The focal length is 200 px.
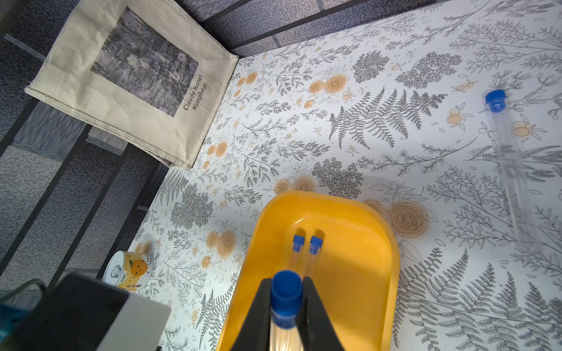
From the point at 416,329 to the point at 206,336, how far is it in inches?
11.60

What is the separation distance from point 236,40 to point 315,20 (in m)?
0.255

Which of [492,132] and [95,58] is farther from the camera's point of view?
[95,58]

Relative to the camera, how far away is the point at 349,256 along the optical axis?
0.242m

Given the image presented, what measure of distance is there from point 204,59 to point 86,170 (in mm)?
410

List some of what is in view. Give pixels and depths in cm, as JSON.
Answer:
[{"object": "worktop", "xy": [364, 145], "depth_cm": 29.0}]

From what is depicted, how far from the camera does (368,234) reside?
0.239 m

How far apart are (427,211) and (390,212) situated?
0.037 metres

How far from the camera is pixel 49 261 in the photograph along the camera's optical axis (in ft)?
1.579

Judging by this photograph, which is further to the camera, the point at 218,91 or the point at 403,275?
the point at 218,91

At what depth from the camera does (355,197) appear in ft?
0.882

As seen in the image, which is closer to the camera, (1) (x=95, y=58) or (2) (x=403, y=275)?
(2) (x=403, y=275)

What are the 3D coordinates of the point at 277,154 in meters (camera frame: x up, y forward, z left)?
(0.040, 0.377, 0.011)

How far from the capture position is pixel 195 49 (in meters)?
0.536

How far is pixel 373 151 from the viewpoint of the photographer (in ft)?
0.919

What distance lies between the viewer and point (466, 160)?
0.221 metres

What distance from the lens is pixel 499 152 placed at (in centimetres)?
20.6

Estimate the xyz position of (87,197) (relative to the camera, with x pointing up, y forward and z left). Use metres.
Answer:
(-0.050, 0.514, 0.514)
